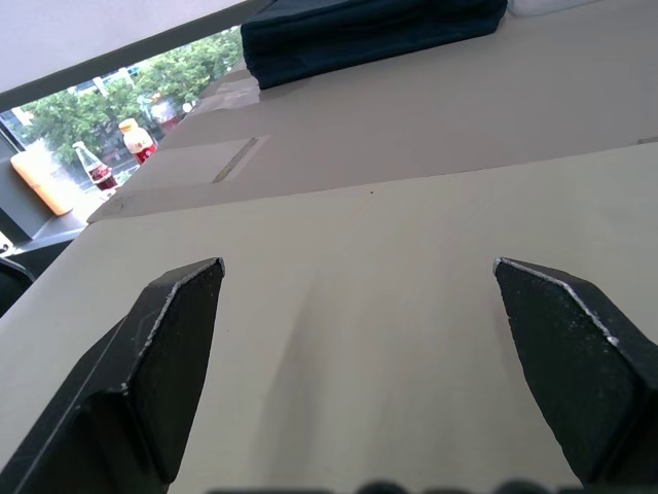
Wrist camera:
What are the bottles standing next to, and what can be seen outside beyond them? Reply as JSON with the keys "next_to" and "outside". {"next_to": "window", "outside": "green trees"}
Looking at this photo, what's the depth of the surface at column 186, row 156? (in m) 0.32
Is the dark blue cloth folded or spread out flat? Folded
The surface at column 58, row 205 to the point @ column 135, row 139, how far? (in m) 0.33
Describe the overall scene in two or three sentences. Two dark gripper fingers with worn edges reach over a mostly bare, pale tabletop. A dark blue folded cloth lies toward the back, and a few bottles stand by a window at the upper left. Green trees can be seen outside.
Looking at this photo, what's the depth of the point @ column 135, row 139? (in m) 0.93
